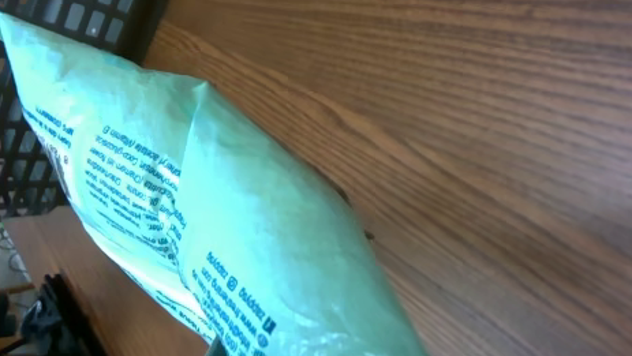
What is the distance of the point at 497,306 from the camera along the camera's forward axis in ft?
0.888

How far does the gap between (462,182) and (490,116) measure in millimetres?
44

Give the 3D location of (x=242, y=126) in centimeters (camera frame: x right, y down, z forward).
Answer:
(-1.4, -1.0, 8.1)

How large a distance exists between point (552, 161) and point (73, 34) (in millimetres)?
437

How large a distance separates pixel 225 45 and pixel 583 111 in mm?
310

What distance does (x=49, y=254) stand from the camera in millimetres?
600

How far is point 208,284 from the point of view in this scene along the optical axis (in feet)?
0.225

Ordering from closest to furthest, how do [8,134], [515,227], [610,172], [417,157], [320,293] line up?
1. [320,293]
2. [610,172]
3. [515,227]
4. [417,157]
5. [8,134]

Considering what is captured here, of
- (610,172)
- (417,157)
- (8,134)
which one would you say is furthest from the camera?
(8,134)

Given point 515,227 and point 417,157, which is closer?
point 515,227

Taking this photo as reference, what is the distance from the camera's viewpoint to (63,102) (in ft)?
0.273

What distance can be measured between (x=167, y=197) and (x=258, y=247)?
0.021 meters

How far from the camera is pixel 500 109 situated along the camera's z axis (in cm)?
27.9

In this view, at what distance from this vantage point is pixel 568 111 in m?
0.258

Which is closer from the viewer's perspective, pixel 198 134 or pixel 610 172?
pixel 198 134

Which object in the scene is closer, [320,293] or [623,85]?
[320,293]

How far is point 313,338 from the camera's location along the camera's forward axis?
6.1cm

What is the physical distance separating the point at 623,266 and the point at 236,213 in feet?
0.798

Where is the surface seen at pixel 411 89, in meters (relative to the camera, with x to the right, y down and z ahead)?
(0.066, -0.062, 0.314)

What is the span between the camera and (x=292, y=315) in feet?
0.203

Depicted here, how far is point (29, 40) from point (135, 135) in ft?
0.119

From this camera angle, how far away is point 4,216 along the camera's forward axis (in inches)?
18.97

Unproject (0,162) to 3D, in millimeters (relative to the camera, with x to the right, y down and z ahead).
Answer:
(-334, -16, 442)
